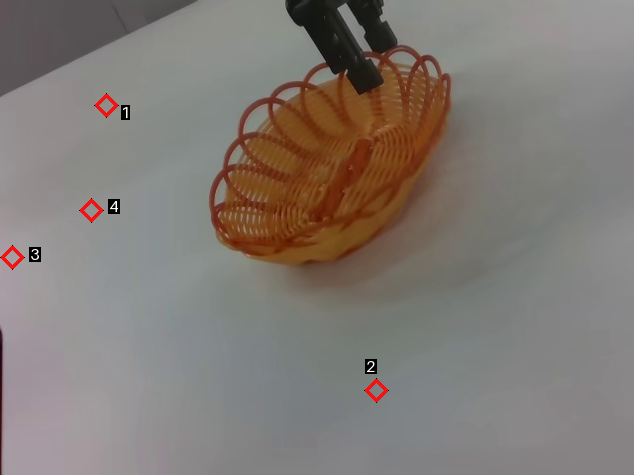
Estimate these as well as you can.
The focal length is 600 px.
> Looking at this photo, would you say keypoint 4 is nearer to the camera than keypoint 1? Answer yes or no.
Yes.
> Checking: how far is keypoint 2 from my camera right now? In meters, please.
0.291
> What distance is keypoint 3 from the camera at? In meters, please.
0.475
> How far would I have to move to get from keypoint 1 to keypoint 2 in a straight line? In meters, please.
0.478
